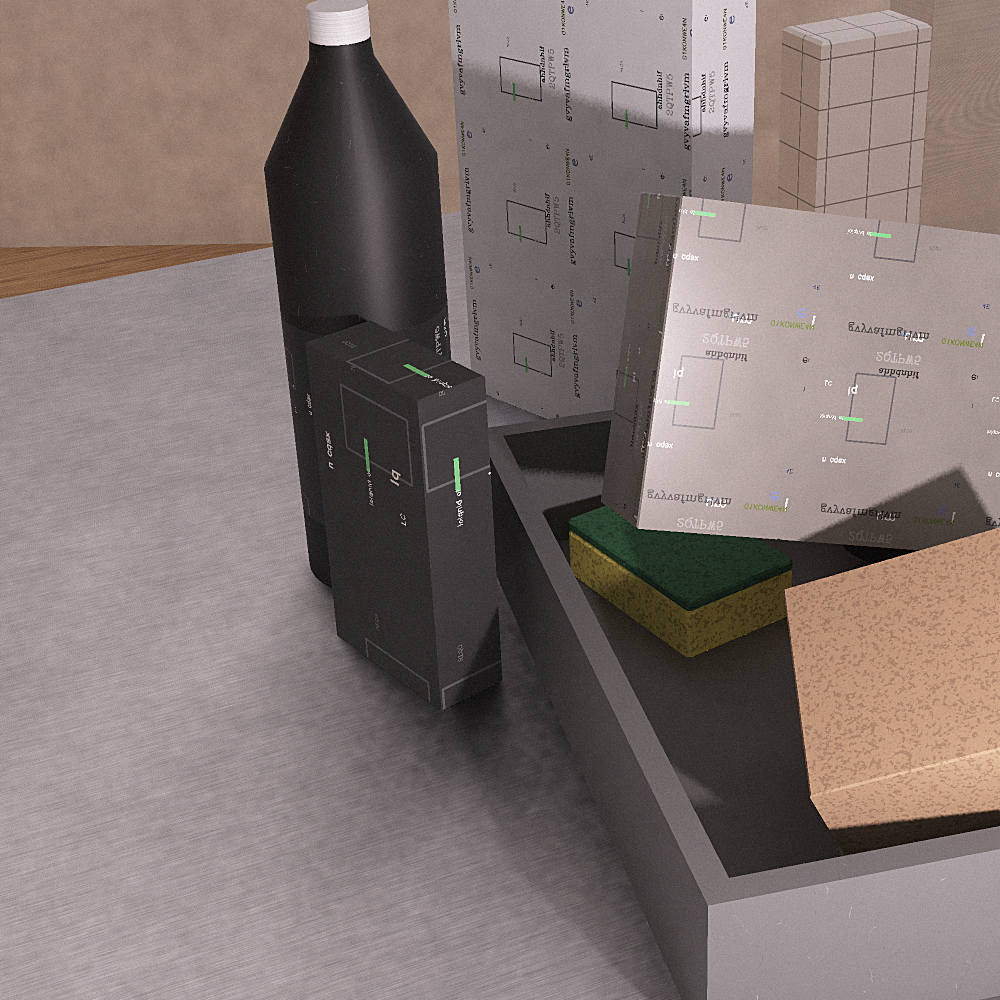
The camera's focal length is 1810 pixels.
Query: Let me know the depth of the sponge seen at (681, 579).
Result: 0.918 m
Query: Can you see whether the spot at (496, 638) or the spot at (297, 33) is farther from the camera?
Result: the spot at (297, 33)
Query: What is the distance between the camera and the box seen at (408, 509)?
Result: 0.850 m
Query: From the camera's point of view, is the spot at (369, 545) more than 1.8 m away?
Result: no
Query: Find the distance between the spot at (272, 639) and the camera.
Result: 0.957 m
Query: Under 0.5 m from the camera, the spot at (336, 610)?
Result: no
